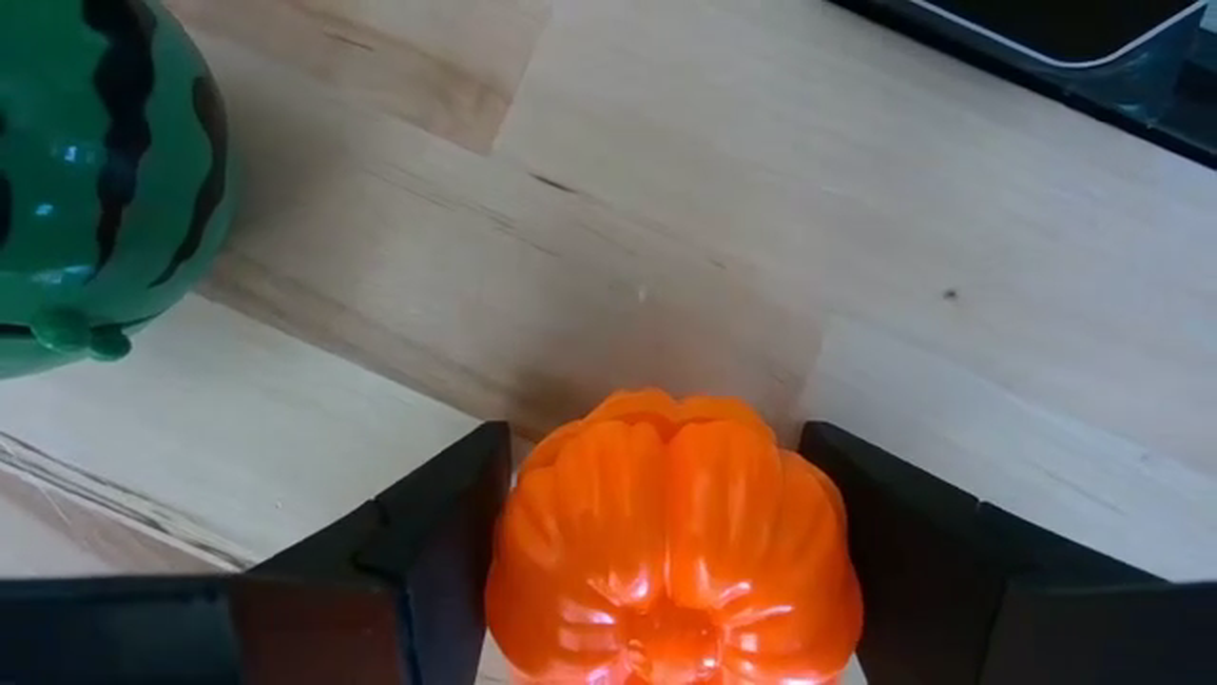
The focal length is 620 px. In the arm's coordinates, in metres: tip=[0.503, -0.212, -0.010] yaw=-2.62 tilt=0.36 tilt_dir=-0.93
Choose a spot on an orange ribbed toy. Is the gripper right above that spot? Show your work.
Orange ribbed toy: at (674, 581)
Where the gripper would land: (670, 456)
Gap right in the image: about -0.001 m
Gap up in the image: about -0.009 m
Image right, in the arm's axes = (cos(yaw), sin(yaw)) = (cos(-2.62), sin(-2.62)) = (-0.867, -0.498)
Image up, in the arm's axes = (-sin(yaw), cos(yaw)) = (0.498, -0.867)
Move = gap right * image right + gap up * image up = -0.001 * (-0.867, -0.498) + (-0.009) * (0.498, -0.867) = (-0.004, 0.008) m
New position = tip + move = (0.503, -0.212) + (-0.004, 0.008) = (0.499, -0.204) m
Distance to move = sqrt((-0.004)^2 + 0.008^2) = 0.009 m
Lined up (within 0.02 m)? 0.009 < 0.02, so yes
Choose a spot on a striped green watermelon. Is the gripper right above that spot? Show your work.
Striped green watermelon: at (116, 155)
Where the gripper would land: (670, 456)
Gap right in the image: about -0.066 m
Gap up in the image: about 0.041 m
Image right, in the arm's axes = (cos(yaw), sin(yaw)) = (cos(-2.62), sin(-2.62)) = (-0.867, -0.498)
Image up, in the arm's axes = (-sin(yaw), cos(yaw)) = (0.498, -0.867)
Move = gap right * image right + gap up * image up = -0.066 * (-0.867, -0.498) + 0.041 * (0.498, -0.867) = (0.078, -0.003) m
New position = tip + move = (0.503, -0.212) + (0.078, -0.003) = (0.581, -0.215) m
Distance to move = sqrt(0.078^2 + (-0.003)^2) = 0.078 m
Lined up (within 0.02 m)? 0.078 >= 0.02, so no
